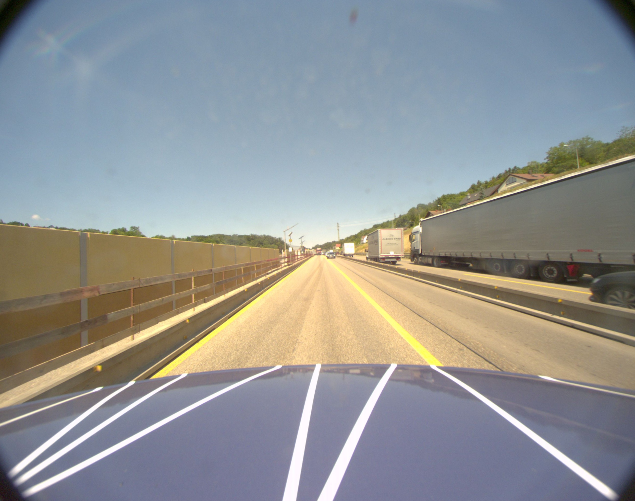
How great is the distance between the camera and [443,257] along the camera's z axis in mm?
15967

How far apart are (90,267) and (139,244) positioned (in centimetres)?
259

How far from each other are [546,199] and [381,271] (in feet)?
30.5

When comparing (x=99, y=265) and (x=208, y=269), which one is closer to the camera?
(x=99, y=265)

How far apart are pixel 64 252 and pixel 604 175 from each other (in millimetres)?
17887

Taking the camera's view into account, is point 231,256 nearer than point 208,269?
No

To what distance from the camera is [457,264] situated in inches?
624

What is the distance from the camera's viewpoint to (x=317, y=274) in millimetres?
15959

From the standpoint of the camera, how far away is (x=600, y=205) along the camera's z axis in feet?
23.0

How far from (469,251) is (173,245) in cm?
1776

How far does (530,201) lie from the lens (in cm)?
929

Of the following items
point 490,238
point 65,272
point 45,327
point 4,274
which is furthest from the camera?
point 490,238

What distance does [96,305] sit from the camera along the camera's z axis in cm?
344

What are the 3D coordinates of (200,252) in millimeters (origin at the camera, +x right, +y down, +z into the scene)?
(-8759, -10, 16474)

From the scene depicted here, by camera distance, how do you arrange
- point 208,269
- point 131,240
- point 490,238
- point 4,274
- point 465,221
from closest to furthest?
point 4,274 < point 131,240 < point 490,238 < point 465,221 < point 208,269

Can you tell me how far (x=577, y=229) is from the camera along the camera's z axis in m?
7.65

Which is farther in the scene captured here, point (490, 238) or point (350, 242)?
point (350, 242)

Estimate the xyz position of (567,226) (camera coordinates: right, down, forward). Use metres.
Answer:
(8.88, -0.95, 7.95)

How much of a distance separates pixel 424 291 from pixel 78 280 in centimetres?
1288

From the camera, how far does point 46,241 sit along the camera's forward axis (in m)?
7.29

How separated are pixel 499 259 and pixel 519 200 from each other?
291cm

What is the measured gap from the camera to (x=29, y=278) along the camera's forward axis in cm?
683

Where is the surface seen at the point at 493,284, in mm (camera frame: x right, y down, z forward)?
(7440, 1353, 9478)
